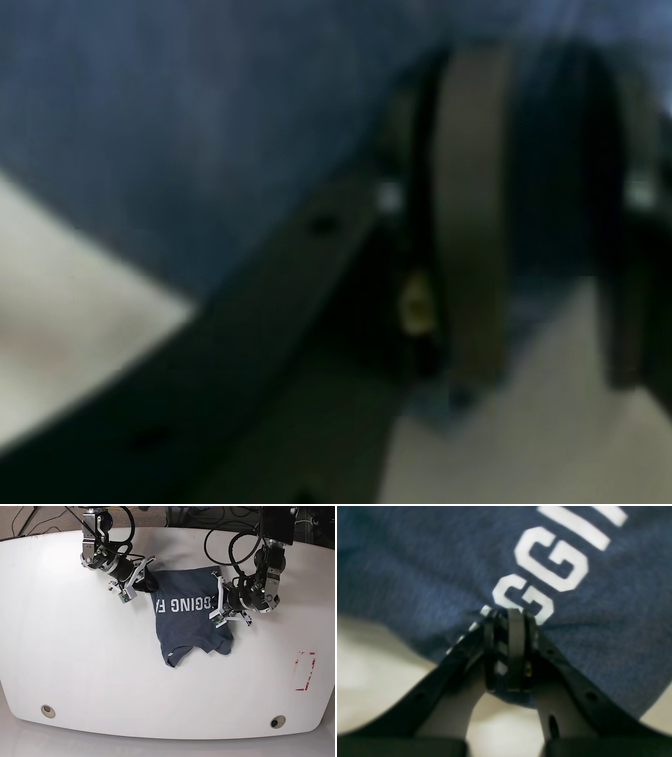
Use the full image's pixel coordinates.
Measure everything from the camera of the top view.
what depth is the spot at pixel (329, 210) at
88 mm
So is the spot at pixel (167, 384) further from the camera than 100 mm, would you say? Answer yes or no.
no
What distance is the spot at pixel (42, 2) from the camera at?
151 mm
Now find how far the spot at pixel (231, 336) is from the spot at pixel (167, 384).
7 mm
